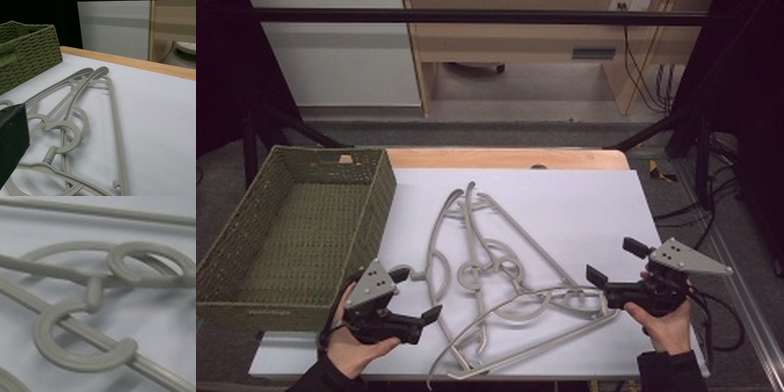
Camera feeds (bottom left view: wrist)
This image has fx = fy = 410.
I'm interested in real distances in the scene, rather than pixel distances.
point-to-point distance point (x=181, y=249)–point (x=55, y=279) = 11.4 cm.
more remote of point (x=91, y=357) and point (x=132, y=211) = Point (x=132, y=211).
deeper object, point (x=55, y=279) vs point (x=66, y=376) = Point (x=55, y=279).
